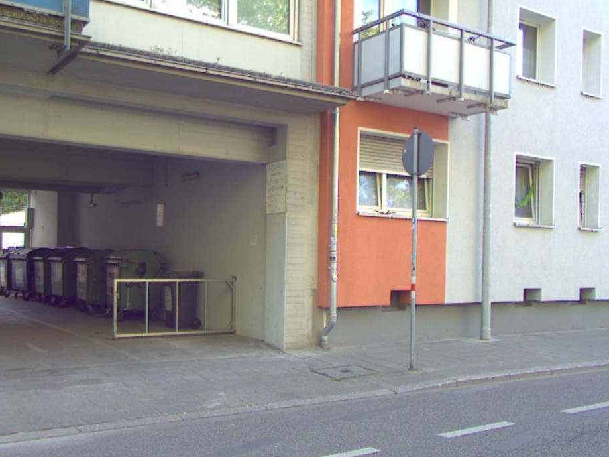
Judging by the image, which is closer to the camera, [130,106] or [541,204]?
[130,106]

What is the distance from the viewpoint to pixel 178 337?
1012 centimetres

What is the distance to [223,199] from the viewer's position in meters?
11.9

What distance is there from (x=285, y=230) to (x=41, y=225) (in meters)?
11.9

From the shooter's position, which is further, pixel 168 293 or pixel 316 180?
pixel 168 293

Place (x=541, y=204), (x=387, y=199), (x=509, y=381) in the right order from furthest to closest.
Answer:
(x=541, y=204) → (x=387, y=199) → (x=509, y=381)

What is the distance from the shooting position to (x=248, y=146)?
1042 cm

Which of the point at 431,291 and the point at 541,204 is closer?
the point at 431,291

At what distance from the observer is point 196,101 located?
9186mm

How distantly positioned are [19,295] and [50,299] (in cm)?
171

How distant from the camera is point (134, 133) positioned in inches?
361

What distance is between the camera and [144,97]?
8.75 meters

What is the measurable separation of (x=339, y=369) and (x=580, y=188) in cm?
897

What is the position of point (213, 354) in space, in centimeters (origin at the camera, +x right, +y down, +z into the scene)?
(-128, 169, 902)

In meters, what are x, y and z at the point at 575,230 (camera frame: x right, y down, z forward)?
(5.61, 0.06, 14.63)

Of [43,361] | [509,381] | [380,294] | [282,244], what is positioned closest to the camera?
[43,361]

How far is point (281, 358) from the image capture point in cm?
905

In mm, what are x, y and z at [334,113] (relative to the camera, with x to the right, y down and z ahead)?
(442, -1730, 10519)

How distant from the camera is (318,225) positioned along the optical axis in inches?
409

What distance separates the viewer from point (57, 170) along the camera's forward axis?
12958 millimetres

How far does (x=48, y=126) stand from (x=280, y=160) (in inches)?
139

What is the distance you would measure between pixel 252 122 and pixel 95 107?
2658 mm

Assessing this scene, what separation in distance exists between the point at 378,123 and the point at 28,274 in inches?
433
